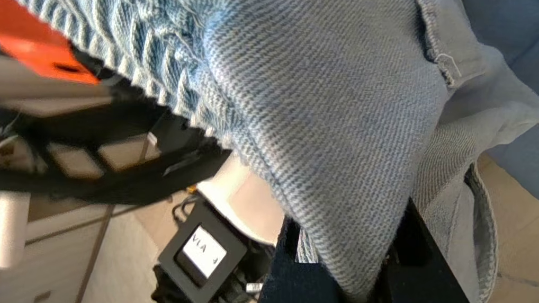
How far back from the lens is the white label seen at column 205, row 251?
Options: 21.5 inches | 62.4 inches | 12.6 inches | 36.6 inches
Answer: 21.5 inches
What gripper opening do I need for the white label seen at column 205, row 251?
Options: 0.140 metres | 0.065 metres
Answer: 0.065 metres
